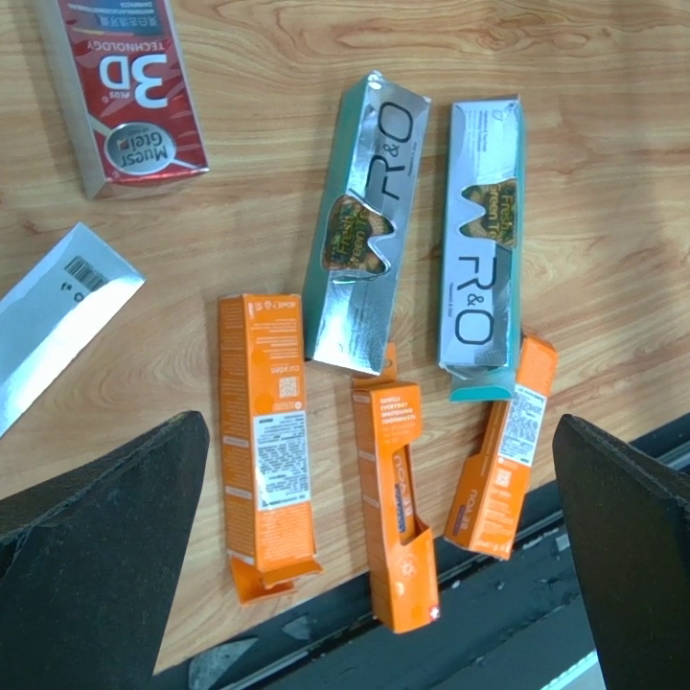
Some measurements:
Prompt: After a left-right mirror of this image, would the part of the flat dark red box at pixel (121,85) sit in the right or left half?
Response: Right.

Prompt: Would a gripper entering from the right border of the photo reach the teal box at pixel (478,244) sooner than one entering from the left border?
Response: Yes.

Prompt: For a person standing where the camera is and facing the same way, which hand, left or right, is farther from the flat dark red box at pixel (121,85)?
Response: Right.

